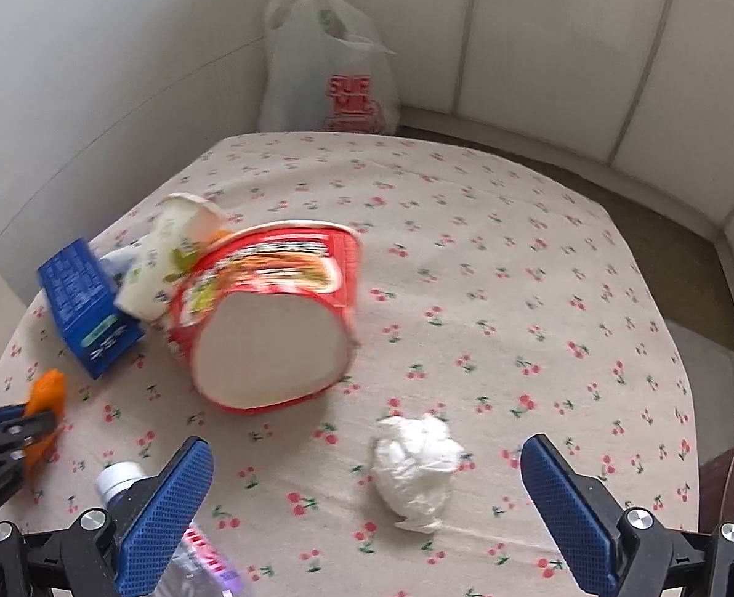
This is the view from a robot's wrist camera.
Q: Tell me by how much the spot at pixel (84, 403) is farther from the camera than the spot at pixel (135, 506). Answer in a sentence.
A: The camera's distance to the spot at pixel (84, 403) is greater than its distance to the spot at pixel (135, 506) by 15.0 cm.
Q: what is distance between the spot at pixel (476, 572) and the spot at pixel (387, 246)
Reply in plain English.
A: Straight-line distance, the spot at pixel (476, 572) to the spot at pixel (387, 246): 24.1 cm.
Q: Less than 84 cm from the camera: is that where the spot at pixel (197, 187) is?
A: Yes.
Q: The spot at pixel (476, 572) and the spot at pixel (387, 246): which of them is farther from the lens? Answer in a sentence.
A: Between the spot at pixel (476, 572) and the spot at pixel (387, 246), the one lying at greater depth is the spot at pixel (387, 246).
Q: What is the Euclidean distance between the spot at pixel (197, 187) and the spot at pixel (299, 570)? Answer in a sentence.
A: The actual distance between the spot at pixel (197, 187) and the spot at pixel (299, 570) is close to 36.3 cm.
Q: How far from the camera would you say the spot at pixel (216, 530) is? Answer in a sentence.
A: Relative to the camera, the spot at pixel (216, 530) sits at a depth of 17.4 cm.
